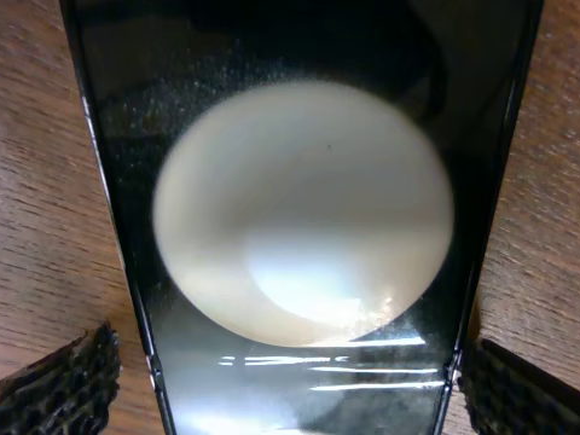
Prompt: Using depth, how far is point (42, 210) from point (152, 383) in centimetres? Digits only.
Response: 5

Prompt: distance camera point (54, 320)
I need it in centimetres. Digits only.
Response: 10

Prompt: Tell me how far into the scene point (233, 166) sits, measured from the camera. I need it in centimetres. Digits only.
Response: 7

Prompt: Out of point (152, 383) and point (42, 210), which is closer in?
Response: point (42, 210)

